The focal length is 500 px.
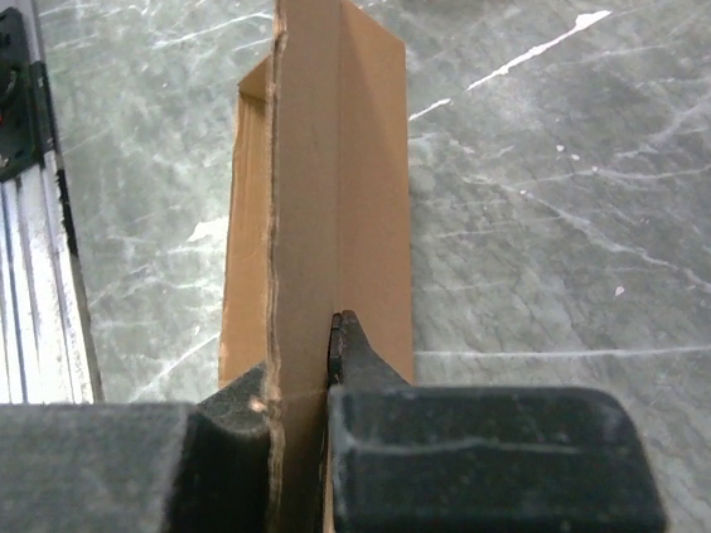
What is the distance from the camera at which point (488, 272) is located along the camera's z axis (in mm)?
298

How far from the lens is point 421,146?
0.332m

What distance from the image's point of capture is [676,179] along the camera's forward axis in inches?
10.94

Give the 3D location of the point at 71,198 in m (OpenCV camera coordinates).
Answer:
(-0.248, -0.059, 0.427)

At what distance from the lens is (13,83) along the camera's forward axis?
46.7cm

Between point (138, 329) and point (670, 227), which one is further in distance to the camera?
point (138, 329)

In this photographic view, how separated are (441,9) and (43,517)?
38.9 centimetres

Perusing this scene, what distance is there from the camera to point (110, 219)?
1.331ft

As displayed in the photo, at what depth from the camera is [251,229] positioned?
28.3cm

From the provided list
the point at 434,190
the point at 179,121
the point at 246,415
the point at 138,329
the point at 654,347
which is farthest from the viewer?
the point at 179,121

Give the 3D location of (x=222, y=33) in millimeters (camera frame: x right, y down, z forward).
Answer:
(-114, -199, 417)

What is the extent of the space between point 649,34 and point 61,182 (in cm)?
46.9

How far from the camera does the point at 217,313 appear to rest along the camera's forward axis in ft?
1.151

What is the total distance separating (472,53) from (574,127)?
8.9 centimetres

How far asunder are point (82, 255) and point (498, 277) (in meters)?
0.330

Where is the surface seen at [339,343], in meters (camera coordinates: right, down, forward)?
(-0.004, 0.018, 0.116)

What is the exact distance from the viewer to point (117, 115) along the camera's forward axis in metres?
0.433

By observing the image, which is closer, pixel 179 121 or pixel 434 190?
pixel 434 190

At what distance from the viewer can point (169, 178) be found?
39.6cm

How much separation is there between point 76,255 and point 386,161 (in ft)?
1.020

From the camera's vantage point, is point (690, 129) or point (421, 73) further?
point (421, 73)

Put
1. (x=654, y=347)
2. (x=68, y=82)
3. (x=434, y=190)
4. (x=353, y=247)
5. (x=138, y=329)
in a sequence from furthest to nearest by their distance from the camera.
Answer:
1. (x=68, y=82)
2. (x=138, y=329)
3. (x=434, y=190)
4. (x=654, y=347)
5. (x=353, y=247)

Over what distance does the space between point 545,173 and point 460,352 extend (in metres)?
0.121
